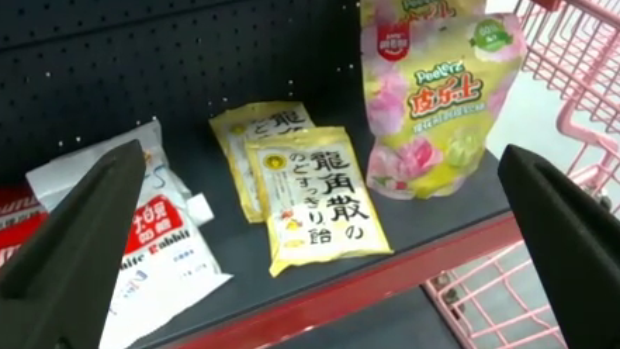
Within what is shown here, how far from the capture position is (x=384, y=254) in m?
0.500

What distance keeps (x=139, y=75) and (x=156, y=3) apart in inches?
3.55

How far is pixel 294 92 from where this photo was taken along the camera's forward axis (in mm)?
665

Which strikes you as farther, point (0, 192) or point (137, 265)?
point (0, 192)

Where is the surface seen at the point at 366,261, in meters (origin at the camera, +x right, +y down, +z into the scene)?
(0.059, 0.093, 0.492)

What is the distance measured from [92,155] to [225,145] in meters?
0.161

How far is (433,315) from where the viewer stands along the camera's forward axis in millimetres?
874

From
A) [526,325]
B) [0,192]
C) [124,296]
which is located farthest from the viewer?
[526,325]

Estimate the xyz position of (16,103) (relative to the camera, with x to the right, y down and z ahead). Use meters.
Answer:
(-0.331, -0.080, 0.506)

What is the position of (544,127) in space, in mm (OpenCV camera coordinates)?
(743, -148, 1495)

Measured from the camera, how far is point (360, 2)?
1.853 feet

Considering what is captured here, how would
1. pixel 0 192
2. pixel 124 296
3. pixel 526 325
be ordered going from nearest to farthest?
pixel 124 296, pixel 0 192, pixel 526 325

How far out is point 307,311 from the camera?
477mm

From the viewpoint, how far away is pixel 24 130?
0.528 metres

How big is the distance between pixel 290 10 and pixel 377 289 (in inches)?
13.86

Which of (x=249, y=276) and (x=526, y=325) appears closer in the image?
(x=249, y=276)

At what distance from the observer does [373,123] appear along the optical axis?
19.49 inches

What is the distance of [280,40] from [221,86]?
98 millimetres

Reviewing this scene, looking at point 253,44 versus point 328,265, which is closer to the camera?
point 328,265

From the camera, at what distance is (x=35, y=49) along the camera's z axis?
0.480 metres

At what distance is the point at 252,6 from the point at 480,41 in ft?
0.862

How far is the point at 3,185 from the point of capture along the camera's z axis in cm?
55.1

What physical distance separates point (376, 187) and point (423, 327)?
42.1 centimetres
